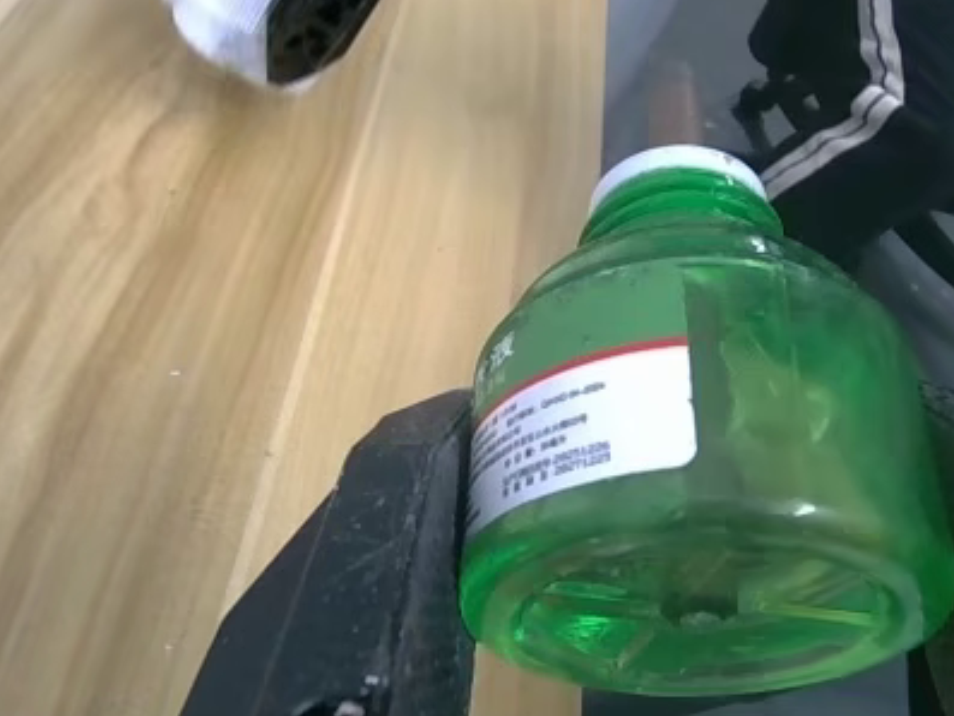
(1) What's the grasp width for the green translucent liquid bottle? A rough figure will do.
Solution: about 38 mm
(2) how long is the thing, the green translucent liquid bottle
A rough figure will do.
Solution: about 57 mm
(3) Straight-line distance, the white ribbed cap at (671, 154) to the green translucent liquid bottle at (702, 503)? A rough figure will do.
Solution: about 50 mm
